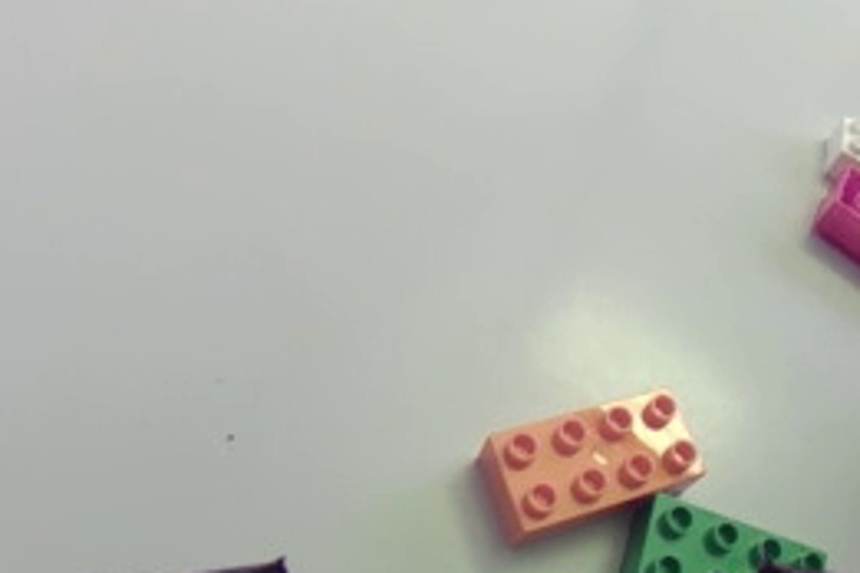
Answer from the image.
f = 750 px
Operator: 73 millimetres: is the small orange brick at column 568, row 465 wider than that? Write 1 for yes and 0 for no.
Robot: 0
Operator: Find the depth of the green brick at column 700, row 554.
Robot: around 215 millimetres
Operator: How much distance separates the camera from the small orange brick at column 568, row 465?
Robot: around 220 millimetres
